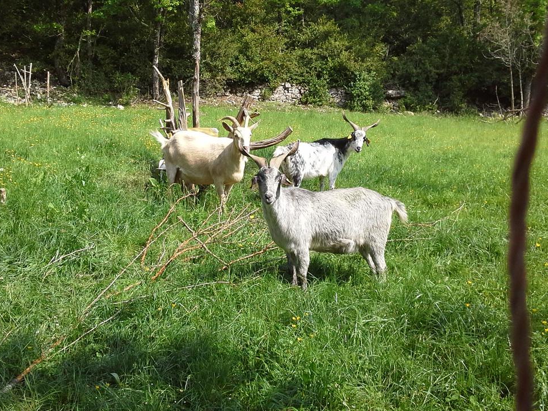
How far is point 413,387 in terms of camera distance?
3567mm

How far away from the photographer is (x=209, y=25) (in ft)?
76.5

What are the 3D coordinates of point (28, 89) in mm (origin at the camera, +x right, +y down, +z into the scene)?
(-10729, -5063, 19707)

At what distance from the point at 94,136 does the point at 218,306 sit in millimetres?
7897

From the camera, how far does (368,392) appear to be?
138 inches

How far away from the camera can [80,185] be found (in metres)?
6.97

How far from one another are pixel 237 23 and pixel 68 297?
91.4ft

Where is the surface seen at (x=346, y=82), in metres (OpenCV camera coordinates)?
(4.51, -7.69, 29.56)

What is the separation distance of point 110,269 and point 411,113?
2523 cm

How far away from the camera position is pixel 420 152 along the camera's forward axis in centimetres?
1316

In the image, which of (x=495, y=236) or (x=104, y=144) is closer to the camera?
(x=495, y=236)

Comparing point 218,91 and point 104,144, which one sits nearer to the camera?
point 104,144

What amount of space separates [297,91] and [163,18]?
359 inches

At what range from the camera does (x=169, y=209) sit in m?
7.11

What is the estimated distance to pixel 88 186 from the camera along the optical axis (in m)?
6.99

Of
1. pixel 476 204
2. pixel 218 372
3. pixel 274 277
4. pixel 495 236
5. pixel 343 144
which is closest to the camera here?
pixel 218 372

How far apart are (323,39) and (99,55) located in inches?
552

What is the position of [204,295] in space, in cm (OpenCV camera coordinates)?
(-71, 92, 470)

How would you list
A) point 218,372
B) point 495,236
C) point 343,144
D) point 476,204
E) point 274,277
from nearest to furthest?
point 218,372 → point 274,277 → point 495,236 → point 476,204 → point 343,144

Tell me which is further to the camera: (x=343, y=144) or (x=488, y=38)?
(x=488, y=38)

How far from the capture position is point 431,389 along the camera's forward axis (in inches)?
141

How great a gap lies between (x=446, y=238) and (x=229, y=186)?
10.8ft

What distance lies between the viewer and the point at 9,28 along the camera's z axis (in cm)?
2481
